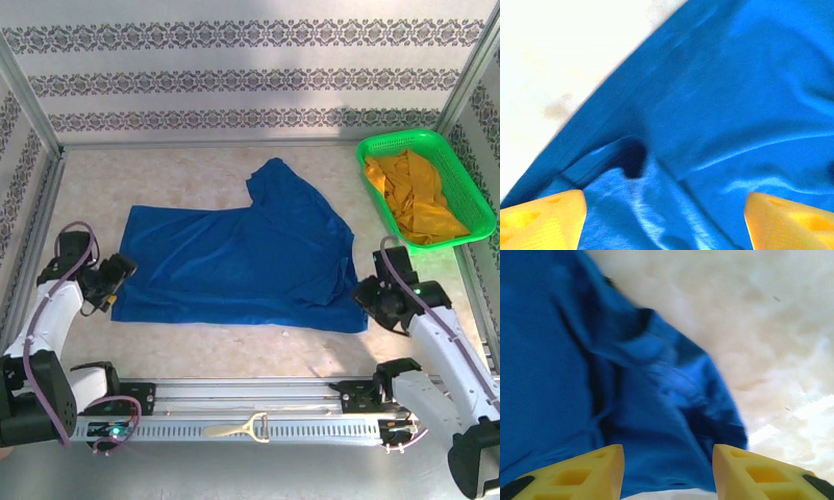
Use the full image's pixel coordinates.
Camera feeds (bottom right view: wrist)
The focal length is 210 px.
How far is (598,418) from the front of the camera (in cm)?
18.6

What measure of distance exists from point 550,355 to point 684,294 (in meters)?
0.141

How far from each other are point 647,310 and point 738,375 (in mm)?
86

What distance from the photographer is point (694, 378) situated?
0.150 metres

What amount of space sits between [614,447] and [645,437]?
0.087 m

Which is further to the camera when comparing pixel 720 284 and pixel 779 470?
pixel 720 284

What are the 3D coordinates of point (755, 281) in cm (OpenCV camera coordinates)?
(6.0, -6.6, 13.8)

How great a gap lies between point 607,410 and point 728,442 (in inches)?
4.10

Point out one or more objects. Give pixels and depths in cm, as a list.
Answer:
- shirt [605, 380]: 17.6 cm

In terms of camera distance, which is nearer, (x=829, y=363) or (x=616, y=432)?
(x=829, y=363)

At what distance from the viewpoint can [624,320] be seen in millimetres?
156

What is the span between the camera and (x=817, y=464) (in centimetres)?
14.8

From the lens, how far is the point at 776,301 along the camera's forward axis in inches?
5.39

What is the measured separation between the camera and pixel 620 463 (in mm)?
87

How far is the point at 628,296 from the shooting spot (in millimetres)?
167

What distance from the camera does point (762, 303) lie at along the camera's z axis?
140mm

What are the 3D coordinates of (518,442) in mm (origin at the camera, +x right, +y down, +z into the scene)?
(-168, 74, 231)

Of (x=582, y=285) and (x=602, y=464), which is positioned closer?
(x=602, y=464)
